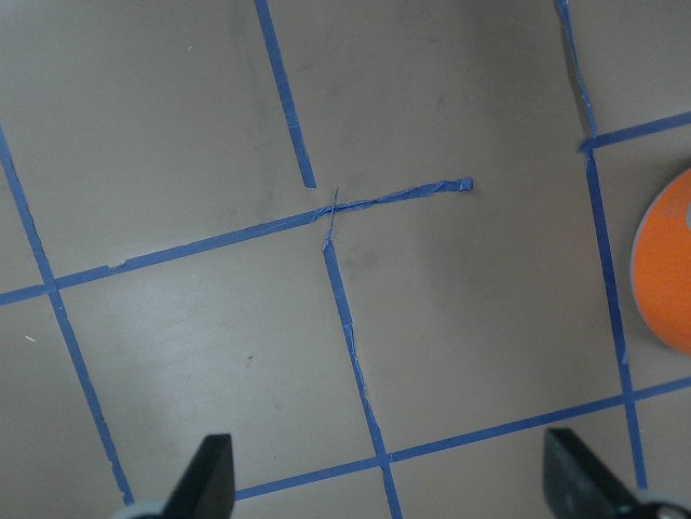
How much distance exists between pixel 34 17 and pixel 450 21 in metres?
0.34

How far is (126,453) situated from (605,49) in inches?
21.77

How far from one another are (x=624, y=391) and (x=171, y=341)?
1.368ft

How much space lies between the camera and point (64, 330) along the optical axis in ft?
1.47

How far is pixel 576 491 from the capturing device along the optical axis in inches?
4.89

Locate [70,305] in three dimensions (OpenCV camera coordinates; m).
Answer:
(-0.246, 0.039, 0.445)

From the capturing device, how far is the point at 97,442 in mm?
465

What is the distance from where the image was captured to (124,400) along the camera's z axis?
459 millimetres

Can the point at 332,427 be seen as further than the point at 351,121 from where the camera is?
Yes

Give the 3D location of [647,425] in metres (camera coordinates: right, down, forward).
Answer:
(0.280, 0.153, 0.466)

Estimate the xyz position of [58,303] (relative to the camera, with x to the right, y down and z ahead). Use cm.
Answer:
(-25.6, 3.7, 44.4)

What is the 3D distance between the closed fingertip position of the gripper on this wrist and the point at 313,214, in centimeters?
29.4

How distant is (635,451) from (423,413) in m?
0.20

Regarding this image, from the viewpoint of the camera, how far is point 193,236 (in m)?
0.44

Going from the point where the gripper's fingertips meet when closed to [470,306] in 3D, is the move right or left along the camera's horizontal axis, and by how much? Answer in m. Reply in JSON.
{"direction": "right", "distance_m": 0.098}

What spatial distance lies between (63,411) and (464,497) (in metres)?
0.38

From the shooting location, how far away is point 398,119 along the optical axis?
423mm

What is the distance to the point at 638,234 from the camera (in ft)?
1.40

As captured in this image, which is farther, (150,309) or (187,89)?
(150,309)

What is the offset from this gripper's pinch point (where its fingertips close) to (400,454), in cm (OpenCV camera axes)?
(3.7, 12.3, 30.8)

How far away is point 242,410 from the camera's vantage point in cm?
46.1

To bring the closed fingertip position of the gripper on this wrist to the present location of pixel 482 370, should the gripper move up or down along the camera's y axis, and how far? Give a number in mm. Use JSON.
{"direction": "down", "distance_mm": 41}

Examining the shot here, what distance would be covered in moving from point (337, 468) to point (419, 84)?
13.88 inches

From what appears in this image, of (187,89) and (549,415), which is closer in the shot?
(187,89)

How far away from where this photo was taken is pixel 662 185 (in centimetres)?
43.3
